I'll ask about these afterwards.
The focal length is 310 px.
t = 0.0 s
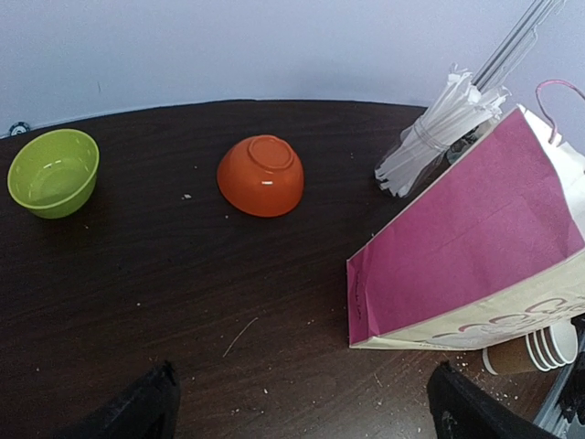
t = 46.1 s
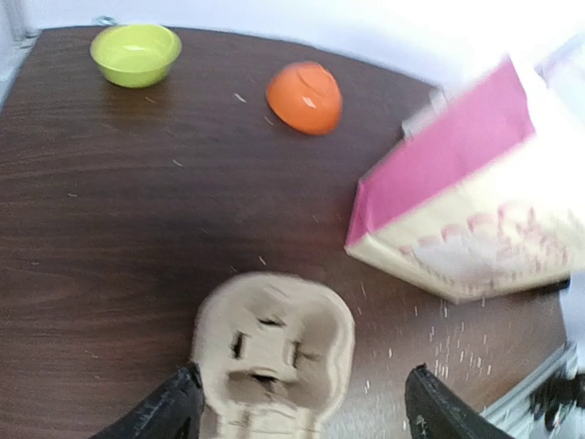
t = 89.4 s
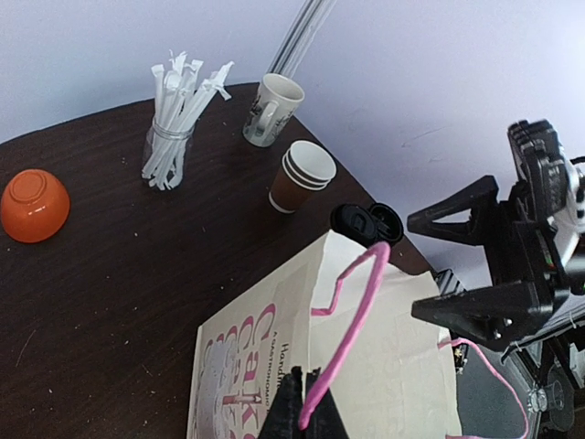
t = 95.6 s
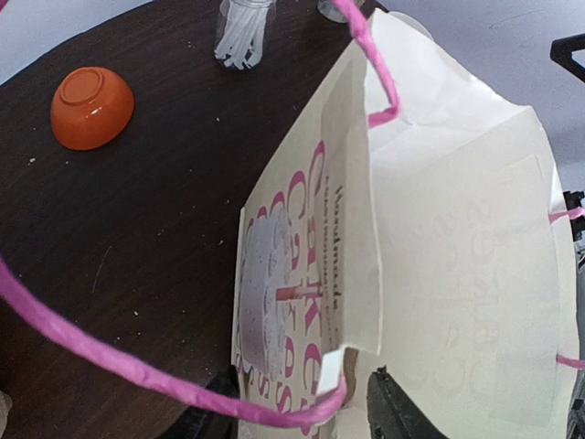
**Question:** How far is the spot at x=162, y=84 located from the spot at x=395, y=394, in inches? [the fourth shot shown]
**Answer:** 16.8

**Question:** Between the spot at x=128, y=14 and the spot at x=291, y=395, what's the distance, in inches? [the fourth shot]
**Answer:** 22.4

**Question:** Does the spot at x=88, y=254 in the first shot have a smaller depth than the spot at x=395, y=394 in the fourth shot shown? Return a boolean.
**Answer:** false

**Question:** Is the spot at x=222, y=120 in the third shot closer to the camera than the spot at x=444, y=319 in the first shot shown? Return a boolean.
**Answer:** false

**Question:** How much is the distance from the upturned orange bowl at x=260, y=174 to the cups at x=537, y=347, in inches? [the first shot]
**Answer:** 16.0

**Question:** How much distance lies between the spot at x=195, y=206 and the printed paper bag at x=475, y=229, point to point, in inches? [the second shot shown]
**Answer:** 11.1

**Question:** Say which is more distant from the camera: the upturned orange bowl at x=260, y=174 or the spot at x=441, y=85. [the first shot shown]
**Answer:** spot at x=441, y=85

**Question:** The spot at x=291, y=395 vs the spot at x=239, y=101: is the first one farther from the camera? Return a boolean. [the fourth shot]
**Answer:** false

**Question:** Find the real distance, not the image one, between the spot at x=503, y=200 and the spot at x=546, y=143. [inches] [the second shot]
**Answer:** 2.5

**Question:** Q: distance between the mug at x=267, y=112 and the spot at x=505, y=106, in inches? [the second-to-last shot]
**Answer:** 19.2

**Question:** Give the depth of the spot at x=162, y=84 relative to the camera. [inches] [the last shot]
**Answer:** 14.0

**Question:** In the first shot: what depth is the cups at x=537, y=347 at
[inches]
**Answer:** 11.2

